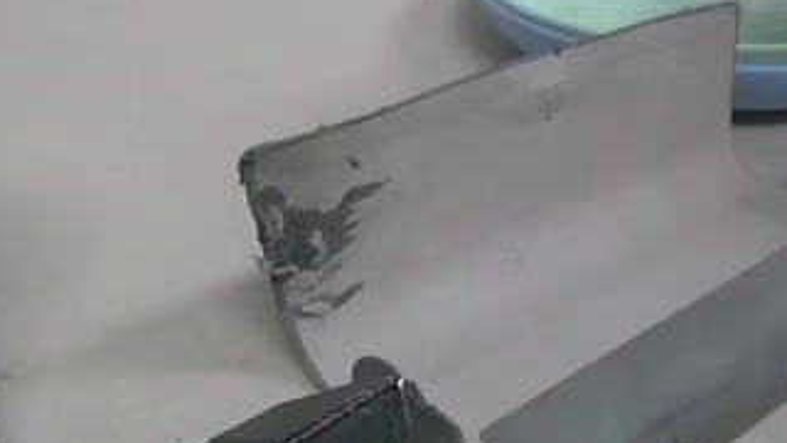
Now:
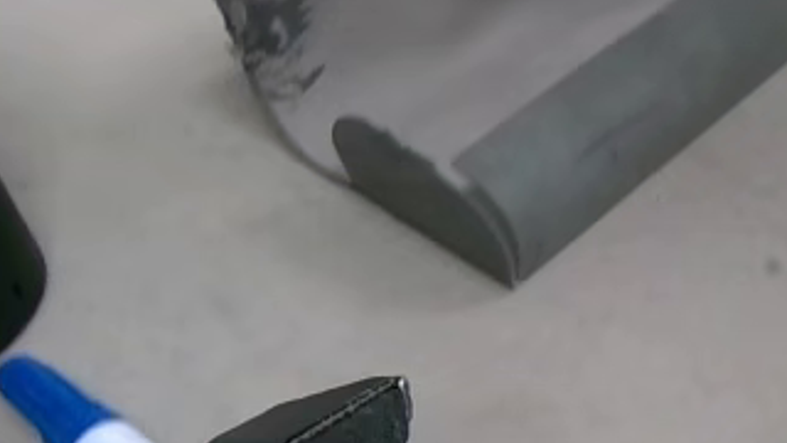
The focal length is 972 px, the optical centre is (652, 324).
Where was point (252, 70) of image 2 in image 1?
[279, 283]
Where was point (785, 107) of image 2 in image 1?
out of view
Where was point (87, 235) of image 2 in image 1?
out of view
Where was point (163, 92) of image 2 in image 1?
[182, 289]
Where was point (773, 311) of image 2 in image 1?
out of view
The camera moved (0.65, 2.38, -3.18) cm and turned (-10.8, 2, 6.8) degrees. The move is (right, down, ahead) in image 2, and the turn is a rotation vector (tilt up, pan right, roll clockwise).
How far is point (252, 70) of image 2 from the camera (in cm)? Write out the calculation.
Same point in image 1: (279, 283)
Lens distortion: small
Without the rotation = (279, 283) rotated by (10.8, -2, -6.8) degrees = (217, 143)
Disparity in y = 143 - 70 = 73 px
Pixels from centre = 143 - 324 = -181 px
Depth = (focal length × move down - pixels from centre × move ahead) / disparity = (972 × 2.38 - (-181) × (-3.18)) / 73 = (2313.36 - 575.58) / 73 = 1737.78 / 73 = 23.8 cm
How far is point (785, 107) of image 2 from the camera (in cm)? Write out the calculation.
Same point in image 1: out of view, so can't triangulate
Depth by eye ≈ 24.9 cm
